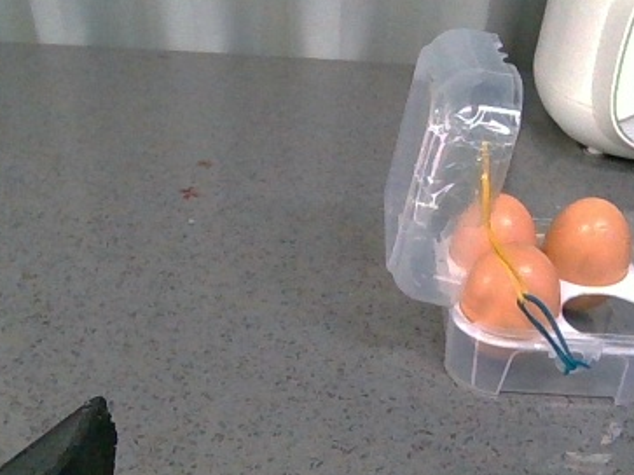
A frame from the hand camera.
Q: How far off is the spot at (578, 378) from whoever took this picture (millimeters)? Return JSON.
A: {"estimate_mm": 296}
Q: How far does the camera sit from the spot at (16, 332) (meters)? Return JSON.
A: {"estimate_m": 0.334}
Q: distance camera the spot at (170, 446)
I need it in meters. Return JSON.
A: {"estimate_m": 0.273}
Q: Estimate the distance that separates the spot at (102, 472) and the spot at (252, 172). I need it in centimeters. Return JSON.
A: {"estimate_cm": 42.4}
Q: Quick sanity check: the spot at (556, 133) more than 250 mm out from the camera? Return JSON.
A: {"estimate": true}
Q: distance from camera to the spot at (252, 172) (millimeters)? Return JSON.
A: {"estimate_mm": 510}
